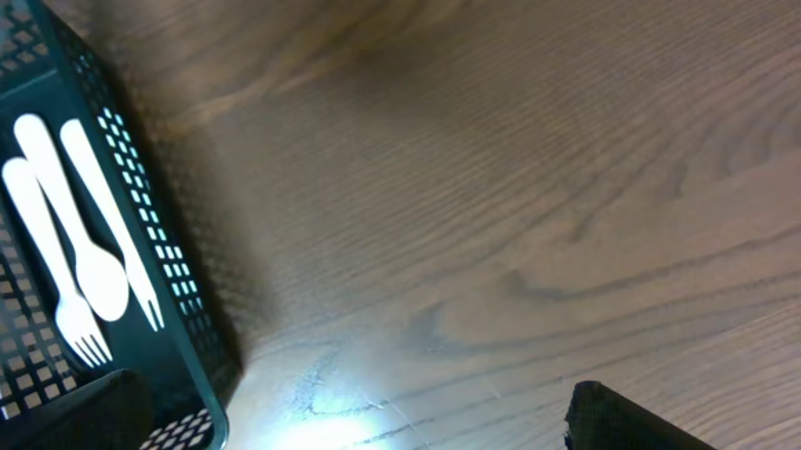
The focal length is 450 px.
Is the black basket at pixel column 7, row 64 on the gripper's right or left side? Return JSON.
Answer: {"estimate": "left"}
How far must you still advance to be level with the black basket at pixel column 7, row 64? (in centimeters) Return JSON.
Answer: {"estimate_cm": 25.1}
